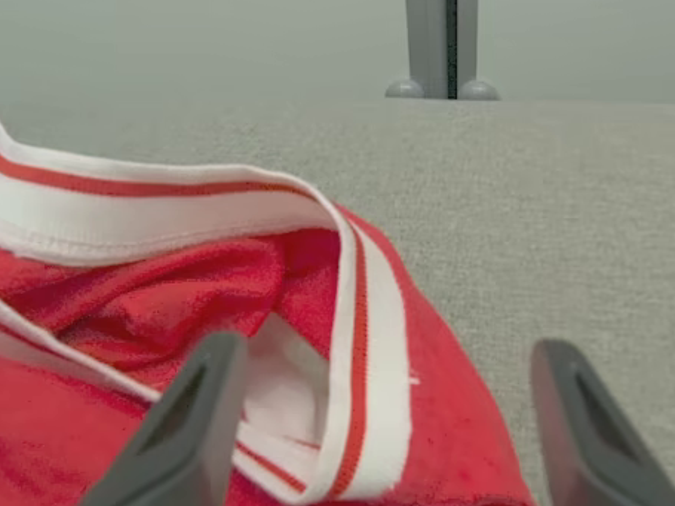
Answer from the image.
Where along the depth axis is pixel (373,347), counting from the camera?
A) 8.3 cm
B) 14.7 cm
B)
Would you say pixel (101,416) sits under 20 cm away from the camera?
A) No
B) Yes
B)
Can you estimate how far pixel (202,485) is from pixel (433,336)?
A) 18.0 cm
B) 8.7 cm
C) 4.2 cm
B)
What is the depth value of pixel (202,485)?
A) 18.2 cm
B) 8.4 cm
B)
